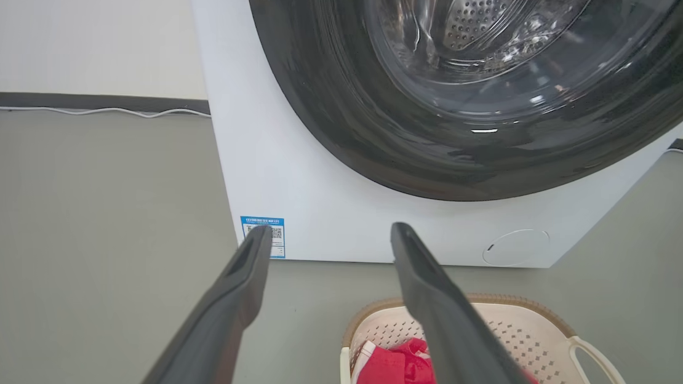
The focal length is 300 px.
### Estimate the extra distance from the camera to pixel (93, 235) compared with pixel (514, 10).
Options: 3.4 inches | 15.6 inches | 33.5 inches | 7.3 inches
7.3 inches

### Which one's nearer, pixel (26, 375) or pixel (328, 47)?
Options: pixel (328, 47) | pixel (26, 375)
pixel (328, 47)

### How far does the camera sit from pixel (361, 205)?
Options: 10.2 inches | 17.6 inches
17.6 inches

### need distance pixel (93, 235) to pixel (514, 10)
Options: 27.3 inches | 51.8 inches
27.3 inches

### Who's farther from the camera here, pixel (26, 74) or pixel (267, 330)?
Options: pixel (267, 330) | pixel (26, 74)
pixel (26, 74)

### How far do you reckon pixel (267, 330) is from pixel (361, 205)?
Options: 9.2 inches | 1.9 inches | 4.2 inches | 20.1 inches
9.2 inches

